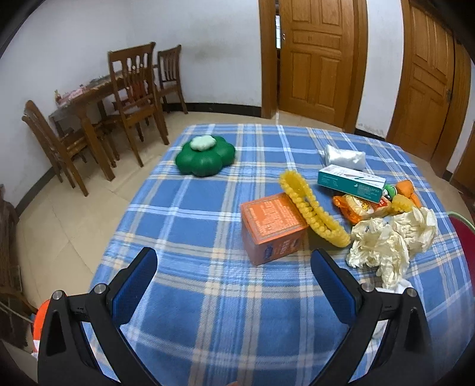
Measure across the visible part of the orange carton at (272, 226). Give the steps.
Actual span ≈ 5.8 cm
Edge pixels: (263, 197), (282, 256)
Apparent span = √((282 − 263)² + (256 − 197)²) = 62 px
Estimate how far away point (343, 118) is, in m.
1.559
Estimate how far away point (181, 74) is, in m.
1.778
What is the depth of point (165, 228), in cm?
20.2
